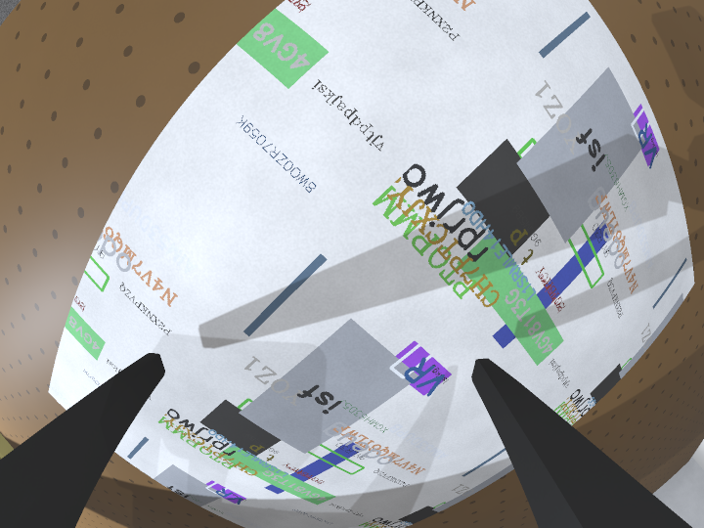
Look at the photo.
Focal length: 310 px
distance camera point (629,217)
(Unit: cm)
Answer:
8.3 centimeters
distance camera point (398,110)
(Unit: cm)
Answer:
7.2 centimeters
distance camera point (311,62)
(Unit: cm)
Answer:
6.7 centimeters
